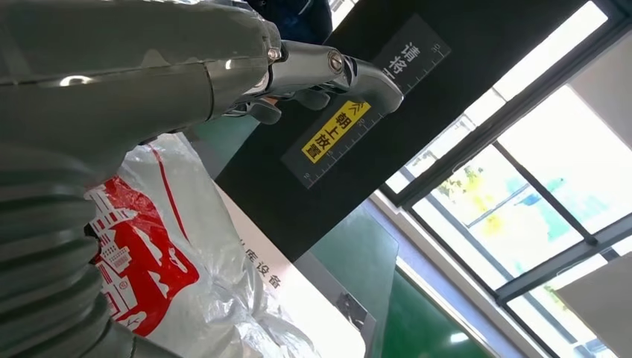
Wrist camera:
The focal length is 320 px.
How far does the spot at (150, 330) lie from the point of view of this shot? Measure in inches.
7.2 inches
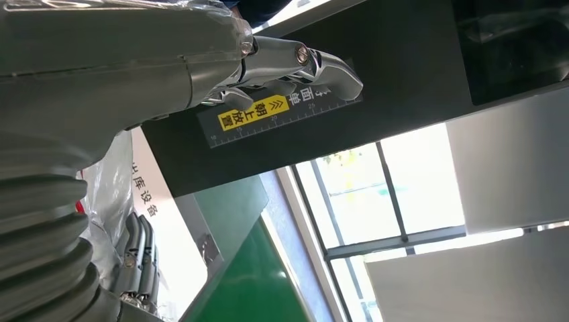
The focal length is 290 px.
How far does the spot at (475, 87) lie from the point of view of this shot? Measure in inches.
11.8 inches
